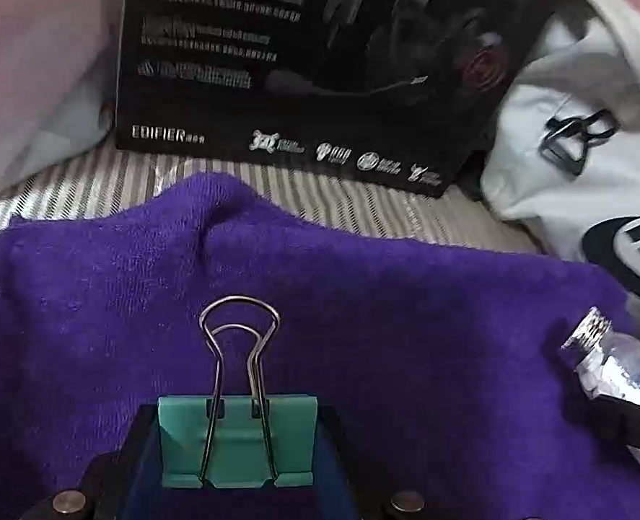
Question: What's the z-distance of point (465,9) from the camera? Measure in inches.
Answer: 7.4 in

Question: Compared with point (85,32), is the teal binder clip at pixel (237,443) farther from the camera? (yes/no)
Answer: No

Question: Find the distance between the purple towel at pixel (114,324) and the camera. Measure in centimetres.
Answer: 13.5 cm

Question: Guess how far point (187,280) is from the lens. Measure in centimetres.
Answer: 14.6 cm

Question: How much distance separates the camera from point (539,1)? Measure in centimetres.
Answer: 18.6 cm

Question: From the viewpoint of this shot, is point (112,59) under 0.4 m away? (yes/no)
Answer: Yes

